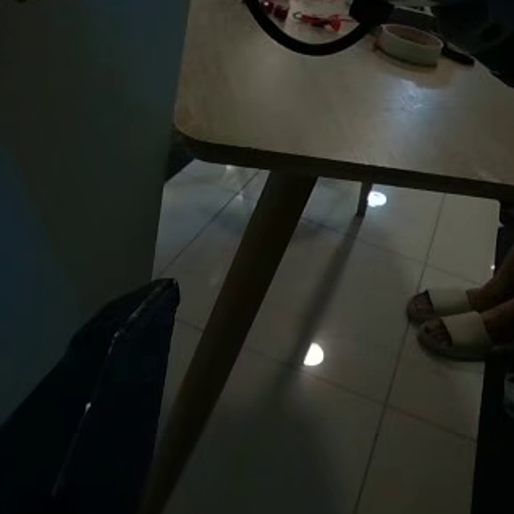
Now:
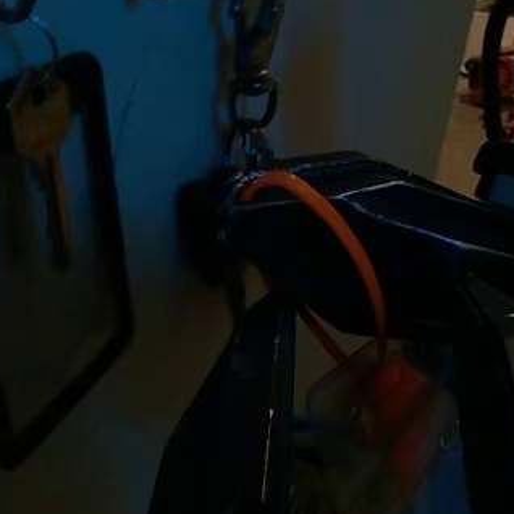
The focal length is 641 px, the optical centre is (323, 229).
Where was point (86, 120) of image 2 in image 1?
out of view
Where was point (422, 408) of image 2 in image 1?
out of view
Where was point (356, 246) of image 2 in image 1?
moved
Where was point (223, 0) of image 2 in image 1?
out of view
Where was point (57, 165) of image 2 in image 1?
out of view
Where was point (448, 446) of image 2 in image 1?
out of view
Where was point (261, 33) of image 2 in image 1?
out of view
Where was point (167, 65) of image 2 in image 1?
out of view
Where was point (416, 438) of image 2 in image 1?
out of view
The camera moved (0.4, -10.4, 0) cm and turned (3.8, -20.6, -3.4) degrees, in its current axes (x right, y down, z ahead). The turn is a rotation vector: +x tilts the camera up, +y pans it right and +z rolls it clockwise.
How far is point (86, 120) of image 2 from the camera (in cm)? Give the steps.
Match in image 1: out of view, so can't triangulate
Depth: about 18.0 cm
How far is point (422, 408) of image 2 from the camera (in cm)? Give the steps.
Match in image 1: out of view, so can't triangulate
Depth: about 11.1 cm
